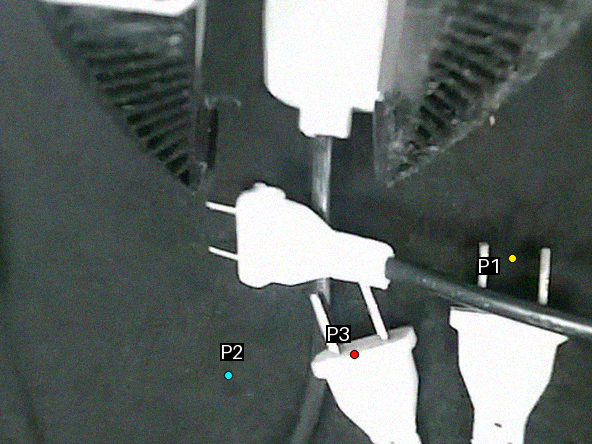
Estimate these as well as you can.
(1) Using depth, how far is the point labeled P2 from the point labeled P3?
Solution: 0.045 m
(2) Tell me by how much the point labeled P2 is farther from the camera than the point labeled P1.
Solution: 0.030 m
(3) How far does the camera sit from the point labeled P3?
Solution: 0.131 m
